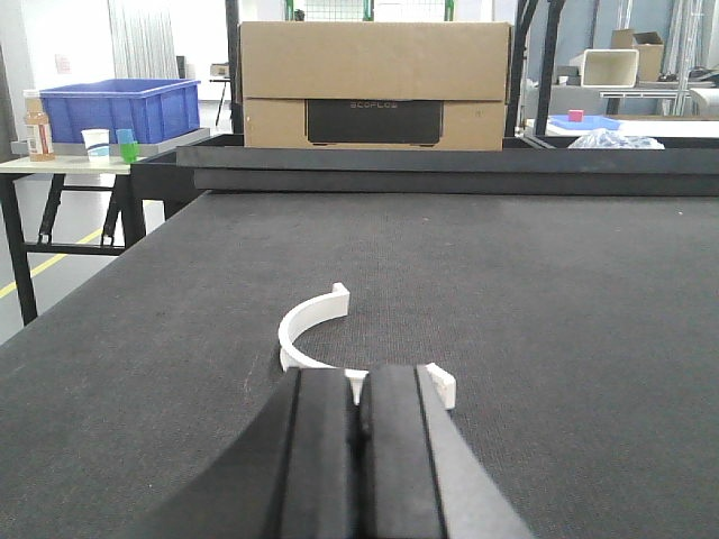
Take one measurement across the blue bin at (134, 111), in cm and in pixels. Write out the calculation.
True size ≈ 44.9 cm
Edges: (45, 111), (198, 111)
Size in the image = 198 - 45 = 153 px
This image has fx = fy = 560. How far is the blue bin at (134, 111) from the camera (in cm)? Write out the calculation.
Depth = focal length · true size / size in the image = 560 · 44.9 / 153 = 164.3 cm
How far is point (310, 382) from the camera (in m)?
0.101
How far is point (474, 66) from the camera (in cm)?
95.3
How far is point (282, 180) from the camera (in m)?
1.007
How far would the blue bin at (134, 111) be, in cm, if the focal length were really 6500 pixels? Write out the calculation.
Depth = focal length · true size / size in the image = 6500 · 44.9 / 153 = 1907.5 cm
